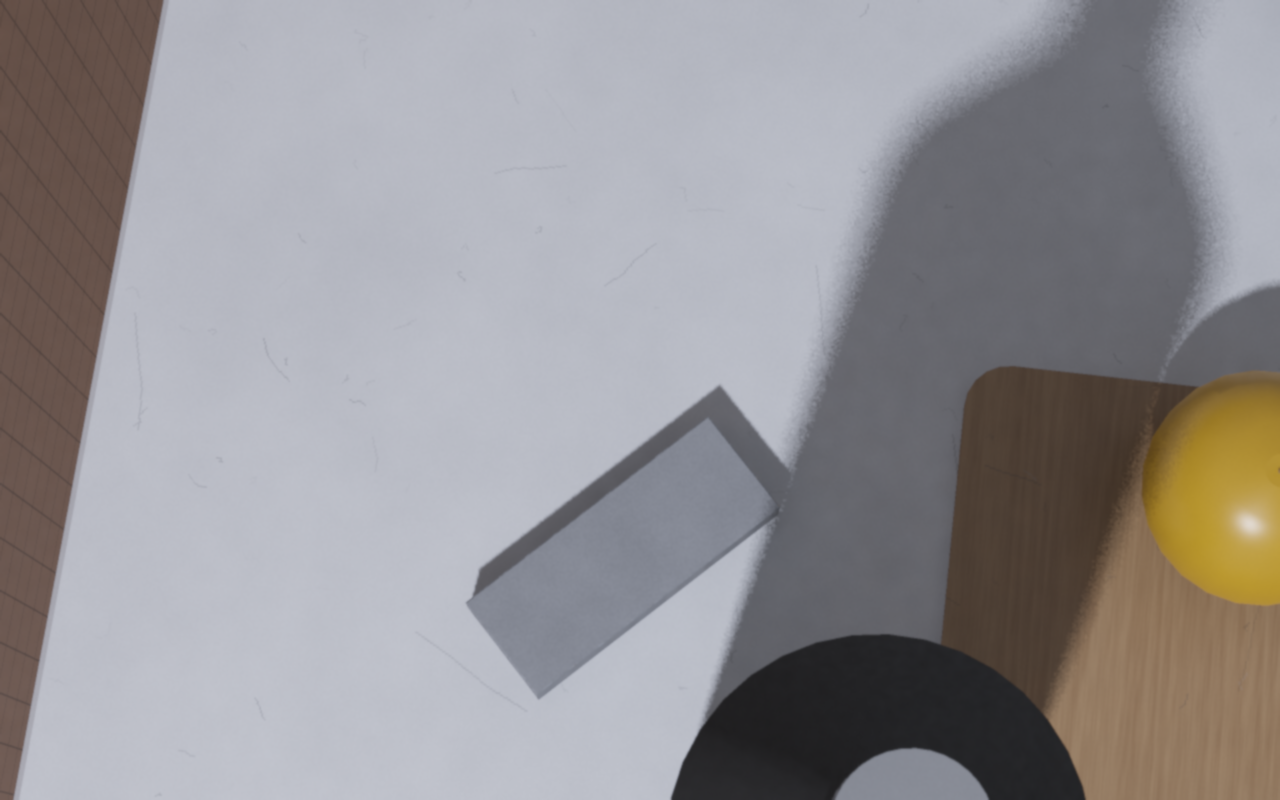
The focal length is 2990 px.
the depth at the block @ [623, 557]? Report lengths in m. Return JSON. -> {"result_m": 0.84}
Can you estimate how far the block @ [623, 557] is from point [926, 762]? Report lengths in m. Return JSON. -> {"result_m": 0.31}
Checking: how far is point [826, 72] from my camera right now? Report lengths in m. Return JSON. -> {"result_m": 0.89}
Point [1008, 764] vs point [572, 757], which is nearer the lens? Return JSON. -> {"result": "point [1008, 764]"}
